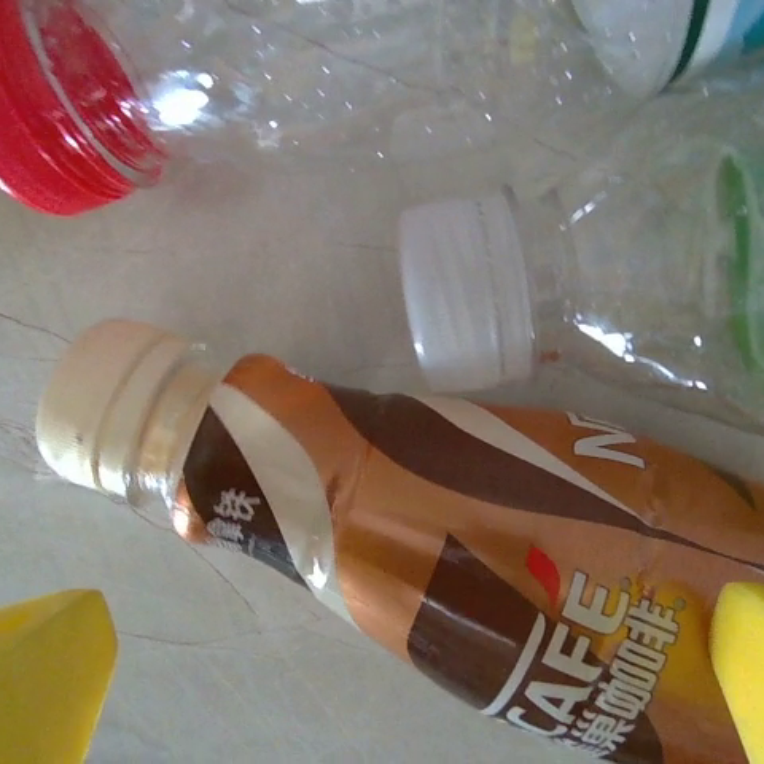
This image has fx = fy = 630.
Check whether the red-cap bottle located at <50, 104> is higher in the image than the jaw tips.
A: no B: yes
B
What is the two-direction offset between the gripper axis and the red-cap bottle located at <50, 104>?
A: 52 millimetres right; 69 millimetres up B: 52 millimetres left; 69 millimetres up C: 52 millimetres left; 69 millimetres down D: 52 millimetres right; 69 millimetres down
B
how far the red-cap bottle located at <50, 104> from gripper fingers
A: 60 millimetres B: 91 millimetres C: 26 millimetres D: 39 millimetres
B
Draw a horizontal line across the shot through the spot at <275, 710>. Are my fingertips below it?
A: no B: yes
A
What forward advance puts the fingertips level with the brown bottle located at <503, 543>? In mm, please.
7 millimetres
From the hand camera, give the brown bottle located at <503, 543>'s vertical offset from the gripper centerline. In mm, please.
8 millimetres up
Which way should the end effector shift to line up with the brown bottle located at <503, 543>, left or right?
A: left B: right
B
